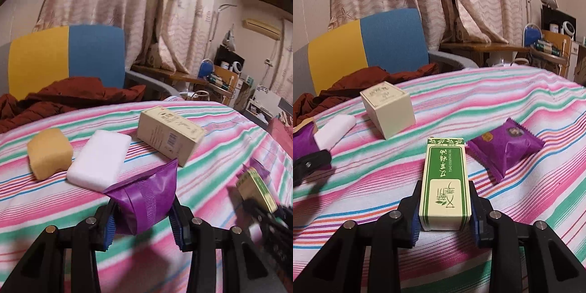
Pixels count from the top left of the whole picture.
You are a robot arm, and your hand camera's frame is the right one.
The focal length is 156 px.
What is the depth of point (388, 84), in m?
0.23
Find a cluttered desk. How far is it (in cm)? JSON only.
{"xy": [545, 48], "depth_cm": 104.6}
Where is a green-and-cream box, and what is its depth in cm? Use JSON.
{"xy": [445, 182], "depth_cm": 9.9}
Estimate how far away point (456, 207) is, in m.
0.09
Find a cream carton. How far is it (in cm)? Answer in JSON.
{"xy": [388, 108], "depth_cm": 18.1}
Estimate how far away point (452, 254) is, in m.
0.09
